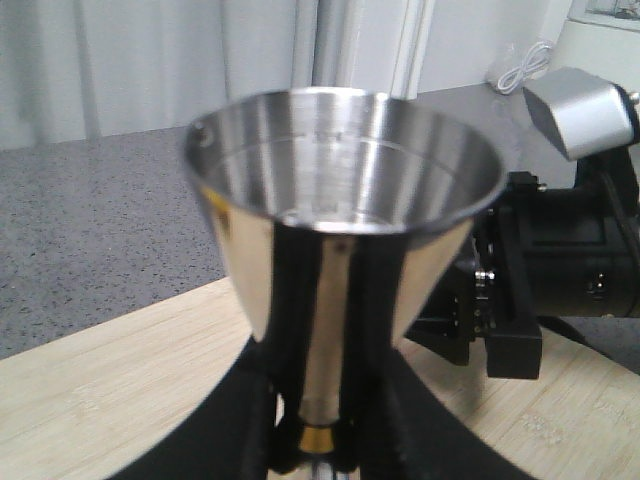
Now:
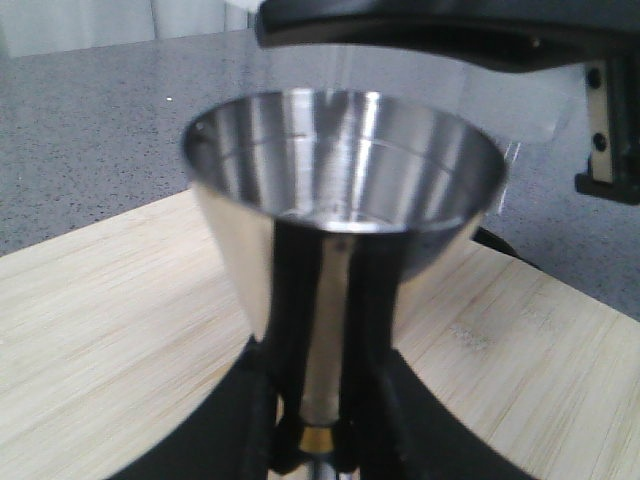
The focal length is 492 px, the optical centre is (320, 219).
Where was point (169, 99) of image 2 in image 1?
hidden
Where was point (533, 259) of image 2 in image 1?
[603, 347]
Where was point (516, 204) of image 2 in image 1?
hidden
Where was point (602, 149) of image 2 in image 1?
moved
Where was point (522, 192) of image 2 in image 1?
hidden
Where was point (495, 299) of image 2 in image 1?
[567, 390]
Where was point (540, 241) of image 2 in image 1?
[609, 328]
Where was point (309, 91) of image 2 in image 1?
moved
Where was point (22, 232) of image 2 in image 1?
[112, 300]
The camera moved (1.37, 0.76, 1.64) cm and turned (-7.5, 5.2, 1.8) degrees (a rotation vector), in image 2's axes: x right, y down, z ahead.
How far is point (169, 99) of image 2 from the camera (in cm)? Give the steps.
Same point in image 1: hidden, so can't triangulate
Estimated depth ≈ 47.6 cm
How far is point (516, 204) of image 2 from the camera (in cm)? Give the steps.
Same point in image 1: hidden, so can't triangulate
Estimated depth ≈ 40.2 cm
